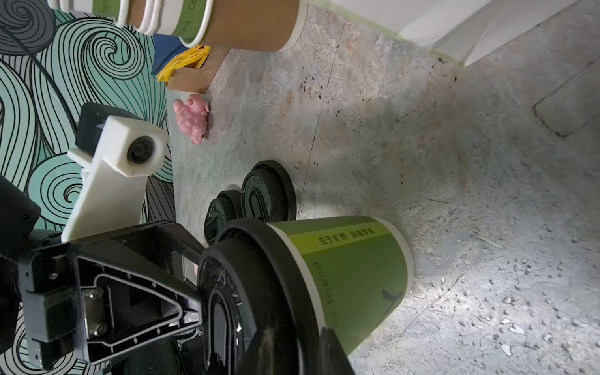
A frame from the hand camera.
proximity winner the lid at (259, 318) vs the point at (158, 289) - the lid at (259, 318)
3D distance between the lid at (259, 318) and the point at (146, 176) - 0.145 m
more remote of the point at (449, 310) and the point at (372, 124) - the point at (372, 124)
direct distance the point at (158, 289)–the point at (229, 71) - 0.285 m
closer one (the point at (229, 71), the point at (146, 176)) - the point at (146, 176)
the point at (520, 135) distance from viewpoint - 0.133 m
